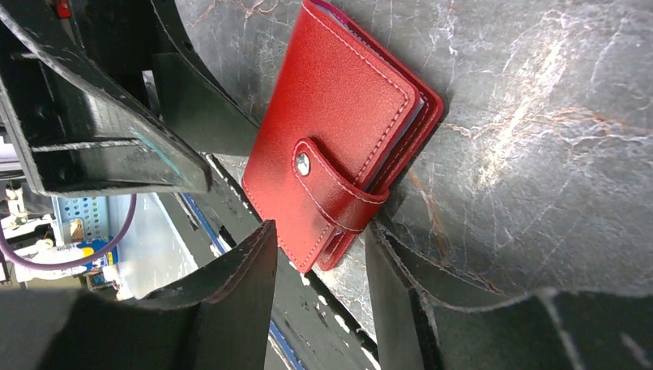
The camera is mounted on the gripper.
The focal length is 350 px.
The point at (x=46, y=337) and the point at (x=53, y=31) differ in depth, and the closer of them is the point at (x=46, y=337).
The point at (x=258, y=118) and the point at (x=335, y=239) differ in depth, and the closer of them is the point at (x=335, y=239).
The point at (x=490, y=83) and the point at (x=373, y=152) differ in depth, and the closer of them is the point at (x=490, y=83).
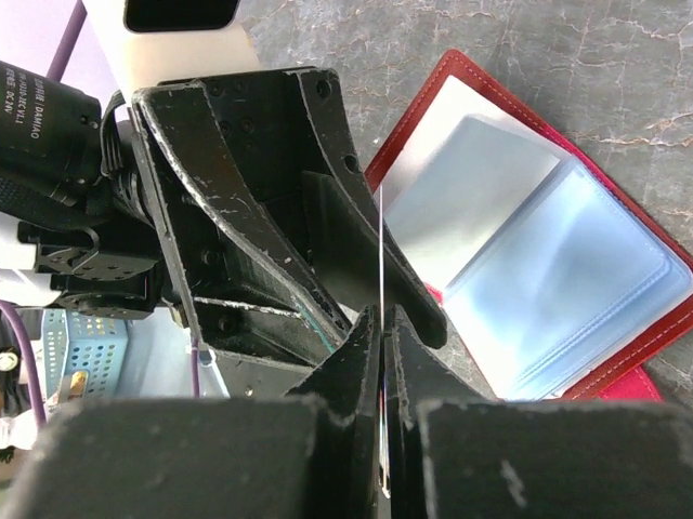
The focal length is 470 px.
The point at (x=69, y=225) and the point at (x=658, y=327) differ in depth, and the closer of them is the point at (x=658, y=327).
The point at (x=587, y=335) and the point at (x=500, y=245) differ in depth, and the closer of them is the point at (x=587, y=335).
The point at (x=457, y=151) and the point at (x=377, y=343) differ in depth, and the closer of them is the point at (x=377, y=343).
